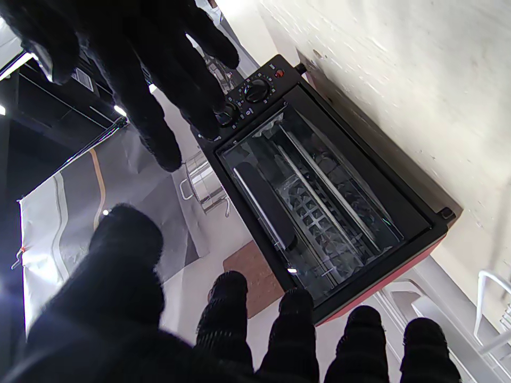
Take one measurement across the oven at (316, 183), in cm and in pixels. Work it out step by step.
Actual size ≈ 16.9 cm
Edge pixels: (256, 242), (362, 140)
Apparent size = sqrt((362 - 256)^2 + (242 - 140)^2) = 147 px
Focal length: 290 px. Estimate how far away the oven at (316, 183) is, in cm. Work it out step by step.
Distance = focal length * actual size / apparent size = 290 * 16.9 / 147 = 33.3 cm
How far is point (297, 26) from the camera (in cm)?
35.2
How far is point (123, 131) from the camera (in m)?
1.010
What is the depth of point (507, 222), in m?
0.253
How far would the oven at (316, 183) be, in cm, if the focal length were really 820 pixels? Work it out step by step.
Distance = focal length * actual size / apparent size = 820 * 16.9 / 147 = 94.3 cm
